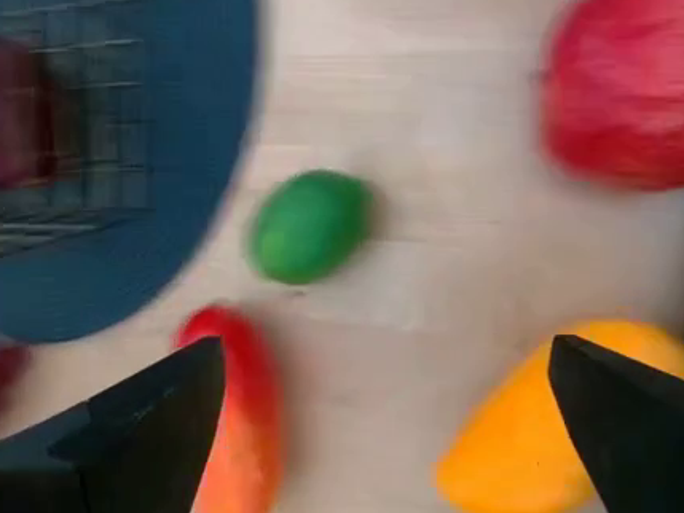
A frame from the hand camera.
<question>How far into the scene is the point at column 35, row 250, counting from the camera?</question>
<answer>34.8 cm</answer>
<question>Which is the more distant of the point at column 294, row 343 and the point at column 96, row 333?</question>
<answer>The point at column 96, row 333</answer>
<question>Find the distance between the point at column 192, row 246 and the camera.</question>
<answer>30.6 cm</answer>
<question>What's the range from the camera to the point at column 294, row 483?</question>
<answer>29.5 cm</answer>
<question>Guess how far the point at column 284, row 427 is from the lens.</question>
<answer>29.5 cm</answer>
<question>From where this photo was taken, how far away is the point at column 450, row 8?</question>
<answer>25.1 cm</answer>
